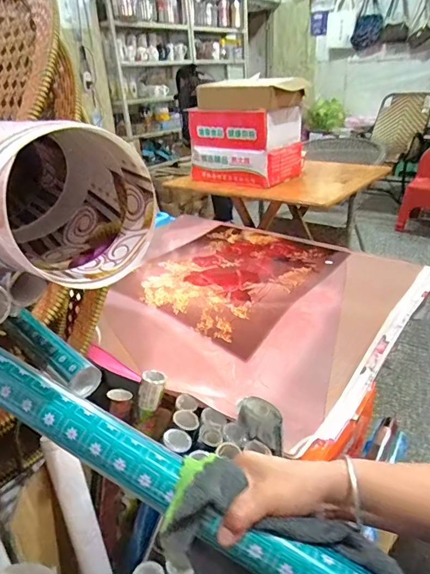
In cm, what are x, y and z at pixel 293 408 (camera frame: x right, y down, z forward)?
(17.2, 26.7, 93.7)

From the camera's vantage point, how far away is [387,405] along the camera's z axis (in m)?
1.59

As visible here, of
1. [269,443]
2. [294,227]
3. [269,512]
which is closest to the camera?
[269,512]

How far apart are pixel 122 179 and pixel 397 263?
1.16m

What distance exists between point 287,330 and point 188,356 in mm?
253

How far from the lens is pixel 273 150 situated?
5.490 ft

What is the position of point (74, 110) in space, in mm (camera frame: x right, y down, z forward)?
(-241, -302, 728)

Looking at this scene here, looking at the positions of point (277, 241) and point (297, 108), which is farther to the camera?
point (297, 108)

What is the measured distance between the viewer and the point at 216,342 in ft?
3.42

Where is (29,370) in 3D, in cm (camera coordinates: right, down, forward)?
(-19.6, 8.9, 45.2)

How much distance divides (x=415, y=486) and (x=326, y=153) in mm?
2300

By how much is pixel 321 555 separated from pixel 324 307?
80.1 centimetres

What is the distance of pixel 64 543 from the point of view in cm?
77.0

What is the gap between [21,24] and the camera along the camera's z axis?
78.4 cm

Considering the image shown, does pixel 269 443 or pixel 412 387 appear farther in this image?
pixel 412 387

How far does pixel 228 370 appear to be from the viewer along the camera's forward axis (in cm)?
98.7

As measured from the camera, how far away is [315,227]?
215.5 cm

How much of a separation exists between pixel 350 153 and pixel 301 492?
2336 mm

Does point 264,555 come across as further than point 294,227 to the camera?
No

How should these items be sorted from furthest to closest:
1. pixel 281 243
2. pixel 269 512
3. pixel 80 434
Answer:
pixel 281 243 → pixel 80 434 → pixel 269 512

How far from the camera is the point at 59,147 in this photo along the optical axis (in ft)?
1.39

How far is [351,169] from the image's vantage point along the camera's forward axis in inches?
81.06

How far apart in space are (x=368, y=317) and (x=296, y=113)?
2.995ft
